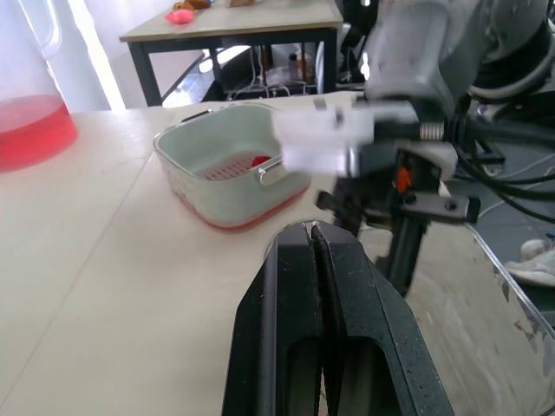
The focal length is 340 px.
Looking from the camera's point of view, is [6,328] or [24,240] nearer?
[6,328]

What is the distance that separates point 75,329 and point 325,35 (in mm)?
1128

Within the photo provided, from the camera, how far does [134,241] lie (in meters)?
0.364

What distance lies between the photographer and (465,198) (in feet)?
0.525

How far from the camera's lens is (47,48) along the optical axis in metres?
0.521

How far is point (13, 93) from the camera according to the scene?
1.532ft

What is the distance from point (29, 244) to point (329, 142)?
1.265 ft

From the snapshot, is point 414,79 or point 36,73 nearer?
point 414,79

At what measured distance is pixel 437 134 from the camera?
0.157 meters

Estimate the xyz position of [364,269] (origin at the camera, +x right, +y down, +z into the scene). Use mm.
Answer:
(17, 12, 68)

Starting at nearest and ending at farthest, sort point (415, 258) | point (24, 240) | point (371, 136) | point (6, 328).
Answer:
point (371, 136) < point (415, 258) < point (6, 328) < point (24, 240)

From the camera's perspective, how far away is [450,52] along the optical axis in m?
0.171

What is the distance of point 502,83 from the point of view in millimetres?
255

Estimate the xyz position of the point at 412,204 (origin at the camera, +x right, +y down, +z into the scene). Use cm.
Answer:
(6.8, -0.2, 17.3)

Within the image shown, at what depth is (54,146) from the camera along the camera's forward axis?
0.529 meters

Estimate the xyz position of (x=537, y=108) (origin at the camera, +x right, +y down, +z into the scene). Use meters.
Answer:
(0.204, -0.079, 0.268)

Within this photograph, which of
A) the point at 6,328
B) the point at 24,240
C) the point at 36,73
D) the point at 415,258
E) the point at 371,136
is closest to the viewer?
the point at 371,136

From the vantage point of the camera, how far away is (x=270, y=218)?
14.64 inches

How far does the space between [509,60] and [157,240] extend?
347 mm

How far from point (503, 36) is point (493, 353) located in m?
0.214

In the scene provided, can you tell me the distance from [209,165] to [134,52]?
970 millimetres
